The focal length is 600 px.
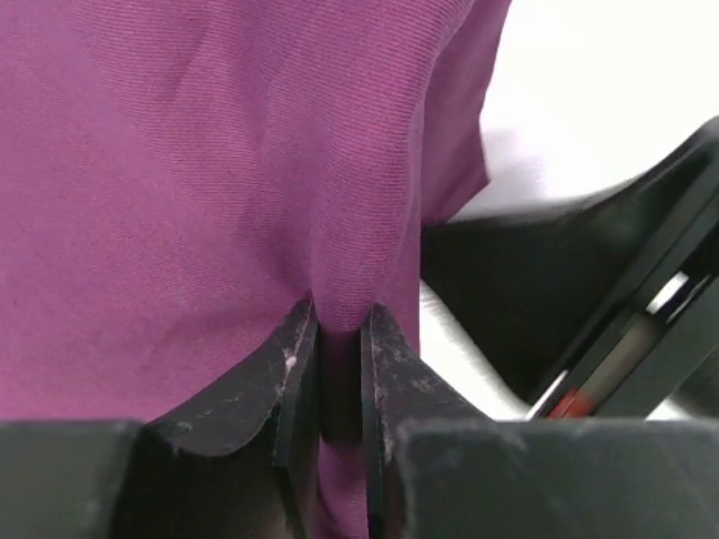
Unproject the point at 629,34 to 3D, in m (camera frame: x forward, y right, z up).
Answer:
(0.251, 0.116, 0.101)

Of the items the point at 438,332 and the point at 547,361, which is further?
the point at 438,332

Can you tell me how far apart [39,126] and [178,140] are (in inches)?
1.34

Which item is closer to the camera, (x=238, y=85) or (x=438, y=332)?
(x=238, y=85)

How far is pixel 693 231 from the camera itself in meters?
0.14

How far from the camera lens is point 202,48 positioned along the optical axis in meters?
0.12

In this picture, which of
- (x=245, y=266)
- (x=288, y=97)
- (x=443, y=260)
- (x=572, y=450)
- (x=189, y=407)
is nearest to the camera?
(x=572, y=450)

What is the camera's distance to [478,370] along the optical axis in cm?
29.0

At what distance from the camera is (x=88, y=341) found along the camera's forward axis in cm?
15.4

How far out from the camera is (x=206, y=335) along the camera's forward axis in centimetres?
14.8

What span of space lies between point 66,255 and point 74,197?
15mm

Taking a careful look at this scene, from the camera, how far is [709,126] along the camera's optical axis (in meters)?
0.14

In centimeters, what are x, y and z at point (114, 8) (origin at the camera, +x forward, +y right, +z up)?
(12.1, -5.0, 5.4)

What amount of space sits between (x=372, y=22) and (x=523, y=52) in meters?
0.16

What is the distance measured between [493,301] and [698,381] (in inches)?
2.48

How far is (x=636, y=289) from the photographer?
0.15 meters

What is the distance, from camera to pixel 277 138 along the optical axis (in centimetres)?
12.4

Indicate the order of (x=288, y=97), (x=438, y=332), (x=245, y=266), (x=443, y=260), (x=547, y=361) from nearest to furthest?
(x=288, y=97) < (x=245, y=266) < (x=547, y=361) < (x=443, y=260) < (x=438, y=332)

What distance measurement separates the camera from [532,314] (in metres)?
0.18

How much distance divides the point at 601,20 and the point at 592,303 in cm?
14.5

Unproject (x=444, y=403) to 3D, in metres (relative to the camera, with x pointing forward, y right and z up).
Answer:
(0.084, 0.012, -0.018)

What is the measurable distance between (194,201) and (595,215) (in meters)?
0.11

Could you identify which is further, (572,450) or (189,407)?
(189,407)
